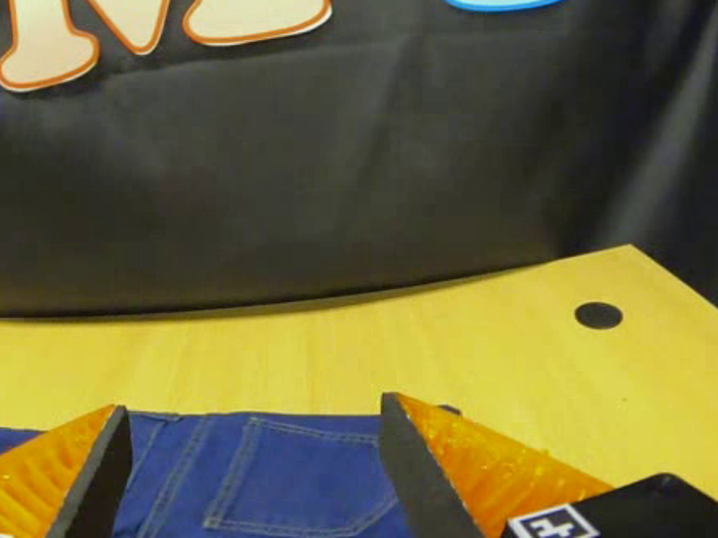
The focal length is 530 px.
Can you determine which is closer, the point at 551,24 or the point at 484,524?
the point at 484,524

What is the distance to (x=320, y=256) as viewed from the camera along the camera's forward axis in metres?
0.594

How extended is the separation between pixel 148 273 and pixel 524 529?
0.564 m

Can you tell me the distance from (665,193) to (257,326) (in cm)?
58.7

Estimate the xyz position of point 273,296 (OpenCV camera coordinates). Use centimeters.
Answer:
(-10.1, 3.8, 61.5)

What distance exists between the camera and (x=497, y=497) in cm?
10.3

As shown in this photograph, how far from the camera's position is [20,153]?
456mm

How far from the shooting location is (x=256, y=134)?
1.642 feet

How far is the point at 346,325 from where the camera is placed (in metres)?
0.572

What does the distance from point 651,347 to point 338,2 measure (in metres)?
0.511

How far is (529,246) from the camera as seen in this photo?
25.23 inches

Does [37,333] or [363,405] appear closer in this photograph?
[363,405]

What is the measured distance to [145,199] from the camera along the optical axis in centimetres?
51.5

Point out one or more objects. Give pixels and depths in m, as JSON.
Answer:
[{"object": "jeans", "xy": [257, 517], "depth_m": 0.305}]

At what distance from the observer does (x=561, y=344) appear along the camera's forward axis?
1.630 ft

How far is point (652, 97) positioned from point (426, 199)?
35.6 cm

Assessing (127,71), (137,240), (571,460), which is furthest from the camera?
(137,240)

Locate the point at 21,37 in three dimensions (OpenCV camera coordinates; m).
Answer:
(-0.342, -0.266, 0.392)
